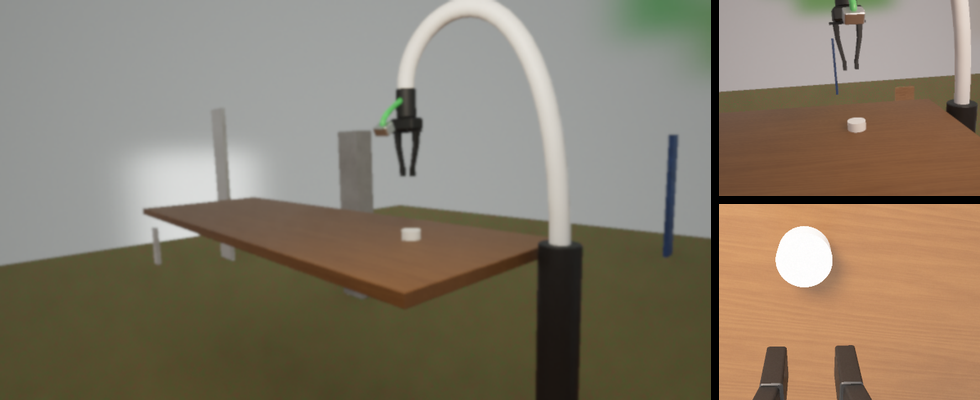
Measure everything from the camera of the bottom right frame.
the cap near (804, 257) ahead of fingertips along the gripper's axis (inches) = 5.6
